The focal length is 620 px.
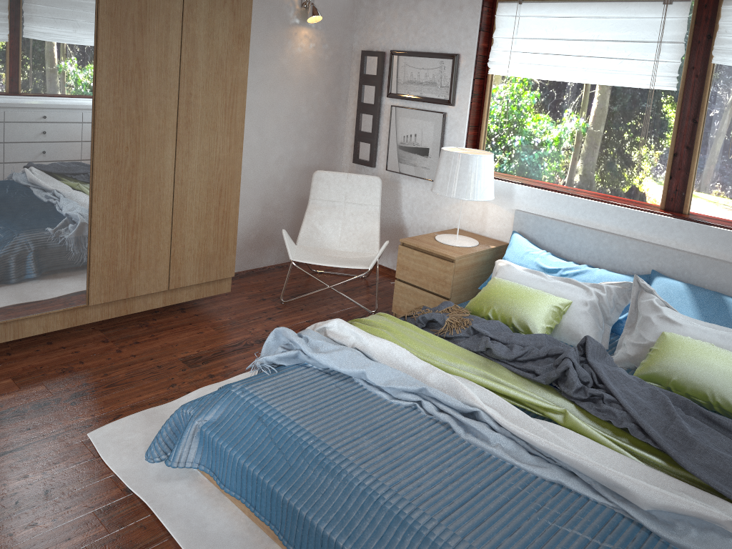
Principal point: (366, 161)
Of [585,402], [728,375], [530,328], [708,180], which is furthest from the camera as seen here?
[708,180]

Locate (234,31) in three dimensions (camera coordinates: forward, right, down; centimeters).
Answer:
(352, -74, -73)

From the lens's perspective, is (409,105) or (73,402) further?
(409,105)

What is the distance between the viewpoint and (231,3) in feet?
11.4

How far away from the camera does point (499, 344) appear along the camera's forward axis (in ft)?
8.75

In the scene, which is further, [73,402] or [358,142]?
[358,142]

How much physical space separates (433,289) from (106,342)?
6.05ft

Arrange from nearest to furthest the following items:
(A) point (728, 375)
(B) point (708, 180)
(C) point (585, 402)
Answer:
(C) point (585, 402), (A) point (728, 375), (B) point (708, 180)

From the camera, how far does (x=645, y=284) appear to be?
3088 mm

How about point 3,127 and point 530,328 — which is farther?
point 530,328

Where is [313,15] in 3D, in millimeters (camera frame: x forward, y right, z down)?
(4511, -380, -1055)

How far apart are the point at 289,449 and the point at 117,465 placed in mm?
725

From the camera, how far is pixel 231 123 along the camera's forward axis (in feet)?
11.8

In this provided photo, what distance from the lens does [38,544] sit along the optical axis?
1926 millimetres

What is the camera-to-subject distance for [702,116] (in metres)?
3.39

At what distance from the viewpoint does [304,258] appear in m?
3.99

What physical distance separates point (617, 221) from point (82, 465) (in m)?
2.93

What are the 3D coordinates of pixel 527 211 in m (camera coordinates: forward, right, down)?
(4.00, 1.04, 0.32)

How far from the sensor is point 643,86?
3588 mm

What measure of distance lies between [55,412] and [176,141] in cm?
141

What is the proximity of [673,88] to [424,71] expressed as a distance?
5.46 ft

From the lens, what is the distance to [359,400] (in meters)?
2.36

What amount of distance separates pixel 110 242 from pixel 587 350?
233cm
